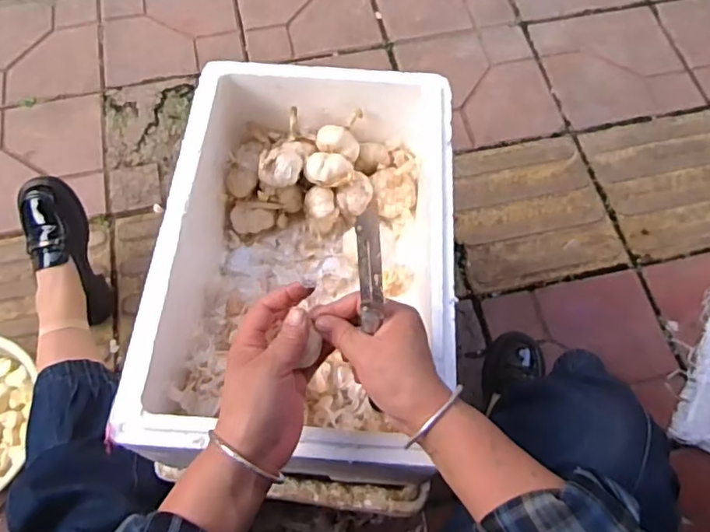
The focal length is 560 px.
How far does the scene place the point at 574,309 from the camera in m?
0.974

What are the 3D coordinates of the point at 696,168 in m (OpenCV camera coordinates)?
(0.669, -0.191, 1.094)

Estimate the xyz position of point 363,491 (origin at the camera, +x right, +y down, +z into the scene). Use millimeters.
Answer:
(9, 251, 620)

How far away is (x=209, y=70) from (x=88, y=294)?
458mm

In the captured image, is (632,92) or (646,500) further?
(632,92)

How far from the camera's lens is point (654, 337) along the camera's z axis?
0.952m

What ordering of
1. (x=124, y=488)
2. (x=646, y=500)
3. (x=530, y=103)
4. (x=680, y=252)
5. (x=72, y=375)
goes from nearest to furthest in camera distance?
(x=646, y=500), (x=124, y=488), (x=72, y=375), (x=680, y=252), (x=530, y=103)

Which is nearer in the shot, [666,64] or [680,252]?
[680,252]

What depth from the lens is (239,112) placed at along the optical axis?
0.703 m

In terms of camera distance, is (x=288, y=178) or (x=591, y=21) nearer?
(x=288, y=178)

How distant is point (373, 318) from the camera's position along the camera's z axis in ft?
1.404

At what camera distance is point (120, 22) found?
1.240 metres

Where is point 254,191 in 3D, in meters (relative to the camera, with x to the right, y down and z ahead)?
(-0.127, -0.093, 0.702)

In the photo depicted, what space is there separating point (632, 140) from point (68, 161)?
44.00 inches

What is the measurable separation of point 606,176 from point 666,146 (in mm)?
148

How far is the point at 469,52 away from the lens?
1.219 metres

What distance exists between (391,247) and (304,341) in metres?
0.320

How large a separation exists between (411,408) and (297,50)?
1010 mm

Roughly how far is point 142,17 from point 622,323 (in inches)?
46.35

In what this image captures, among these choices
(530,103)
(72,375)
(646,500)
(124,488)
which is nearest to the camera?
(646,500)

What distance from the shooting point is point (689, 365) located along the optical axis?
0.934 m

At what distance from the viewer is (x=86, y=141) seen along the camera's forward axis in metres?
1.118

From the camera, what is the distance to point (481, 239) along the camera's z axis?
1031mm
